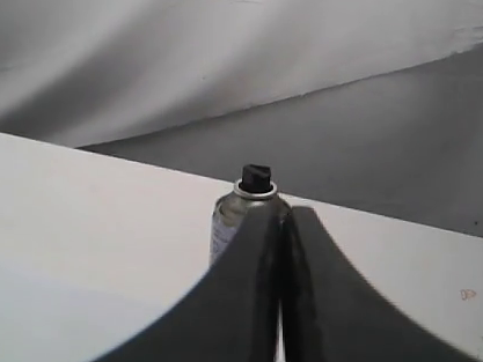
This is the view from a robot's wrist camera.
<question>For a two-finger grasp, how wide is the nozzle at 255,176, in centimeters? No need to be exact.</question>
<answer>About 2 centimeters across.</answer>
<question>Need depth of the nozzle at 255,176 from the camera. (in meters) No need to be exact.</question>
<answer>That's 0.41 meters.</answer>
